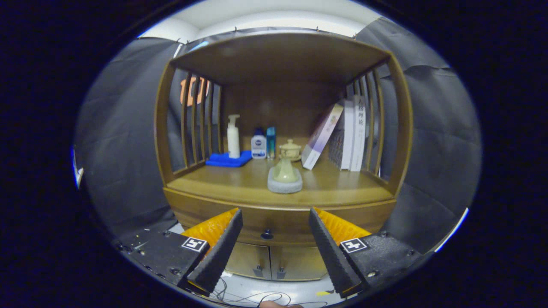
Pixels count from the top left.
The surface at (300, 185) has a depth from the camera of 0.274 m.
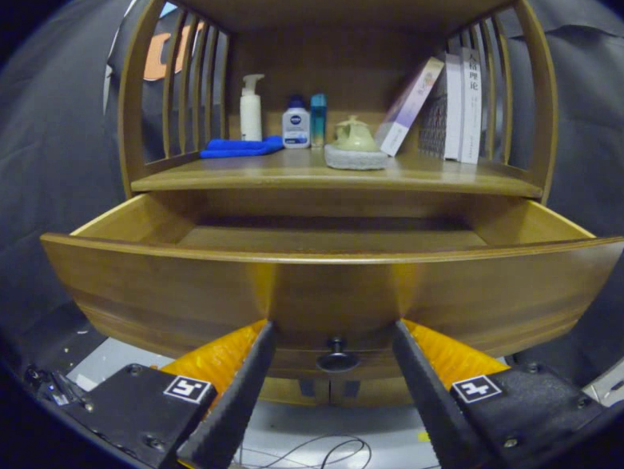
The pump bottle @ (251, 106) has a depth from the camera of 0.471 m.
